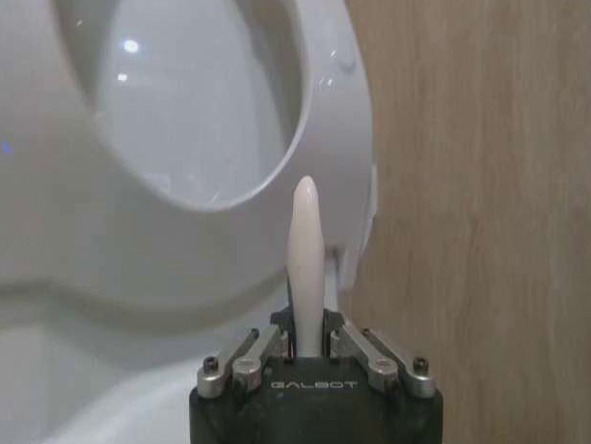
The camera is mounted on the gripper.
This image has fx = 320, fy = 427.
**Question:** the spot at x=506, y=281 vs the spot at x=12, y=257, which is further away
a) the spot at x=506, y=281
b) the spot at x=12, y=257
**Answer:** a)

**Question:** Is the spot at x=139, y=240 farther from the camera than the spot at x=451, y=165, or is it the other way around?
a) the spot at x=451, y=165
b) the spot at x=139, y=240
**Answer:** a)

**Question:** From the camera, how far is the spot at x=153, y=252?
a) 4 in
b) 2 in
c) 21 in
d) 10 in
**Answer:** d)

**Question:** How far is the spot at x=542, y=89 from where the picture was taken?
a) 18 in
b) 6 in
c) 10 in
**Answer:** a)

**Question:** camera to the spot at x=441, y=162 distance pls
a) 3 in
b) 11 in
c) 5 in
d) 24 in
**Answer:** d)

